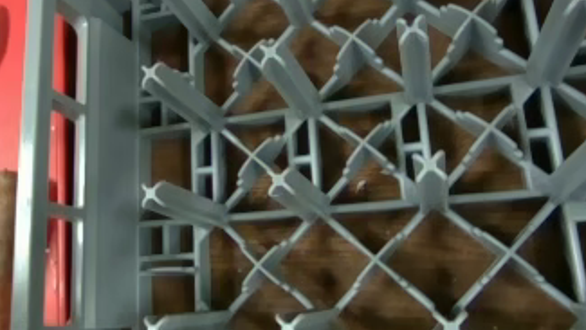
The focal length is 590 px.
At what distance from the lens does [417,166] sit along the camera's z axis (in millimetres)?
216

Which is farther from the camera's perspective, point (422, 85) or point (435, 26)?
point (435, 26)

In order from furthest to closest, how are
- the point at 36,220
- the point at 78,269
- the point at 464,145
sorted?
the point at 464,145, the point at 78,269, the point at 36,220

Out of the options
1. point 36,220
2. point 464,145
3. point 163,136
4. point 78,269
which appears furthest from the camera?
point 163,136

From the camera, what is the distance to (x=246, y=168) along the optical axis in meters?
0.296

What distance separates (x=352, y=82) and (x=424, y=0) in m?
0.056

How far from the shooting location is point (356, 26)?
0.317m

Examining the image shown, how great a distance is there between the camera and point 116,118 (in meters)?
0.304

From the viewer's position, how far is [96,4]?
31.5cm

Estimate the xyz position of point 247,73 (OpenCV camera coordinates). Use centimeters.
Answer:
(-2.5, -4.9, 31.1)

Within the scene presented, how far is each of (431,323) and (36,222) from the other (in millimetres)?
181

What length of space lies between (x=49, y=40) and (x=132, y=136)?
0.079 meters

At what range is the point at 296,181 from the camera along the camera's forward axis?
0.234 m

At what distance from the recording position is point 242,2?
0.328 metres

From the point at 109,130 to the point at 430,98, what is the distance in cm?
16.0

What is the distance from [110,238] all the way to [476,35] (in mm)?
201

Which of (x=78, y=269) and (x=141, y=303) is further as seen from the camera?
(x=141, y=303)

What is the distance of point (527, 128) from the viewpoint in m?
0.283

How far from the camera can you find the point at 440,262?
0.934 feet

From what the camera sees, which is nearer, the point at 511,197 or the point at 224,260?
the point at 511,197

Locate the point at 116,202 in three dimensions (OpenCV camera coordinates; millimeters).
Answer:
(-92, 20, 295)

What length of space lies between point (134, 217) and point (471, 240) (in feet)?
0.548

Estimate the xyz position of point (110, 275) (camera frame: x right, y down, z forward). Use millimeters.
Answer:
(-91, 55, 284)
